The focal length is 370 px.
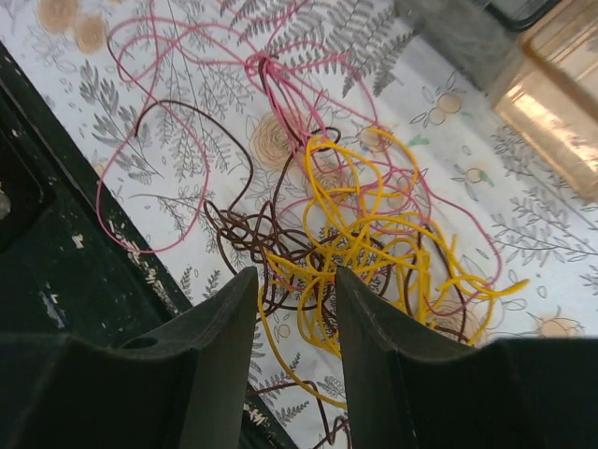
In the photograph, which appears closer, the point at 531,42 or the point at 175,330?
the point at 175,330

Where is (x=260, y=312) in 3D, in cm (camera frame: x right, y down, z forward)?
(-2.4, 5.1, 22.4)

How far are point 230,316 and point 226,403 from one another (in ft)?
0.067

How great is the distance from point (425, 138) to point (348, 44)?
7.5 centimetres

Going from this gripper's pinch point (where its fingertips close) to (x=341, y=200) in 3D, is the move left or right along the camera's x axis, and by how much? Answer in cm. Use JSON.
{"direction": "right", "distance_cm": 2.6}

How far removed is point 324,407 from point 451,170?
153 mm

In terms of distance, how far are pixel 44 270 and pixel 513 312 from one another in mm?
313

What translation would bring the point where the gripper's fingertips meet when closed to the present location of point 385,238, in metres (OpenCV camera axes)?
(0.050, -0.014, 0.060)

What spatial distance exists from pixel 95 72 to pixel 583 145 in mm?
302

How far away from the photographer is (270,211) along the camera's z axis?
22.7 centimetres

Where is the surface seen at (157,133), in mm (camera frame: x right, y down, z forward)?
(-97, -65, 250)

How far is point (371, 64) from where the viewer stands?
217 millimetres

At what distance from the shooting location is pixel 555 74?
0.437 feet

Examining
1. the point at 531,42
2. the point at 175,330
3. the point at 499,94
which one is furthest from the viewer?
the point at 499,94

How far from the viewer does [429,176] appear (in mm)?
205

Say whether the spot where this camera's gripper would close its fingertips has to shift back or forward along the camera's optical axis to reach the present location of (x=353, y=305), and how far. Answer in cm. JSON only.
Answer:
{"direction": "back", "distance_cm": 4.7}

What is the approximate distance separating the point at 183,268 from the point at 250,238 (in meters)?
0.051

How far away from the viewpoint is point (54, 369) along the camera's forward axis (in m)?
0.032

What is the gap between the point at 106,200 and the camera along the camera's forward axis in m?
0.261

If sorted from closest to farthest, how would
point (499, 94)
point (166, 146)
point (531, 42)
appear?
1. point (531, 42)
2. point (499, 94)
3. point (166, 146)

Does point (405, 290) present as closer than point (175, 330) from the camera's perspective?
No

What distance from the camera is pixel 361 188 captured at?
0.213m

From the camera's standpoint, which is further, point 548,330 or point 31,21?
point 31,21

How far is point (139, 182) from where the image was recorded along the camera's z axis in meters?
0.252

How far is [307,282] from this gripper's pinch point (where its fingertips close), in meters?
0.068

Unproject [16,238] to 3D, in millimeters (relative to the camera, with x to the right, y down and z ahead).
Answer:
(-217, 8, 278)

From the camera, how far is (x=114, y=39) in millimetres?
265
